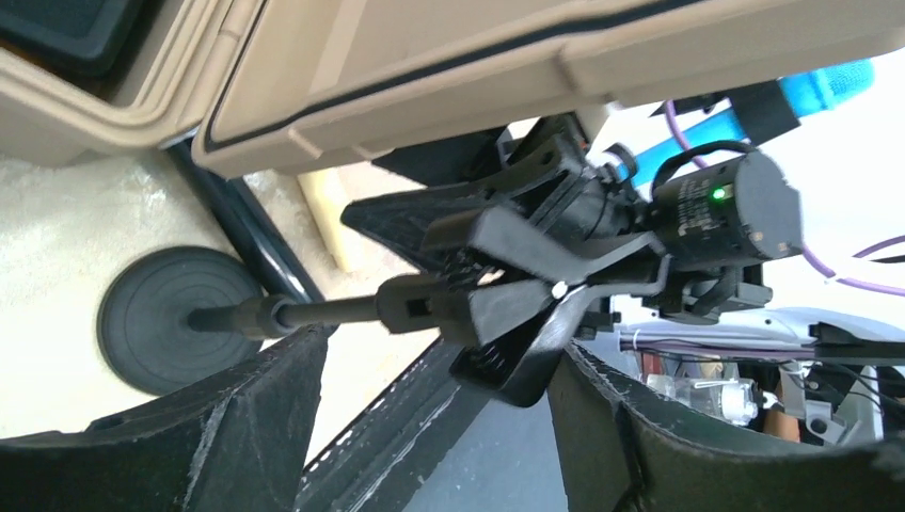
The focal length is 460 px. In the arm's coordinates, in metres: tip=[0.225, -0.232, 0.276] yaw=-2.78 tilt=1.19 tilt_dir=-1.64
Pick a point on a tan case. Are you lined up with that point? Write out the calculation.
Tan case: pixel (321, 82)
Going straight down, the gripper lands at: (434, 335)
Gap right in the picture ≈ -0.038 m
Gap up in the picture ≈ 0.077 m
Picture right, in the arm's axes = (cos(yaw), sin(yaw)) = (cos(-2.78), sin(-2.78)) = (-0.935, -0.354)
Picture up, in the arm's axes = (-sin(yaw), cos(yaw)) = (0.354, -0.935)
Move = gap right × picture right + gap up × picture up = -0.038 × (-0.935, -0.354) + 0.077 × (0.354, -0.935) = (0.063, -0.059) m
New position = tip + move = (0.225, -0.232) + (0.063, -0.059) = (0.288, -0.291) m
Distance to move = √(0.063² + (-0.059)²) = 0.086 m
Lined up (within 0.02 m)? 0.086 ≥ 0.02, so no
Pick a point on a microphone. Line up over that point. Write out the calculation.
Microphone: pixel (819, 90)
Going straight down, the gripper lands at: (434, 335)
Gap right in the picture ≈ 0.349 m
Gap up in the picture ≈ 0.199 m
Picture right, in the arm's axes = (cos(yaw), sin(yaw)) = (cos(-2.78), sin(-2.78)) = (-0.935, -0.354)
Picture up, in the arm's axes = (-sin(yaw), cos(yaw)) = (0.354, -0.935)
Move = gap right × picture right + gap up × picture up = 0.349 × (-0.935, -0.354) + 0.199 × (0.354, -0.935) = (-0.256, -0.310) m
New position = tip + move = (0.225, -0.232) + (-0.256, -0.310) = (-0.031, -0.542) m
Distance to move = √((-0.256)² + (-0.310)²) = 0.402 m
Lined up to begin with (within 0.02 m)? 0.402 ≥ 0.02, so no
